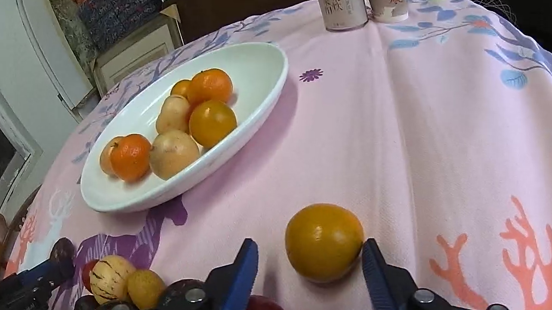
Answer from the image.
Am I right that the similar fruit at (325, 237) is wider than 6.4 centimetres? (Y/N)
N
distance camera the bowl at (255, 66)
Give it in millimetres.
272 millimetres
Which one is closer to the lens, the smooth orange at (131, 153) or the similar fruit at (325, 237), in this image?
the similar fruit
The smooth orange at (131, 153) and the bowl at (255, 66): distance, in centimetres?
16.1 centimetres
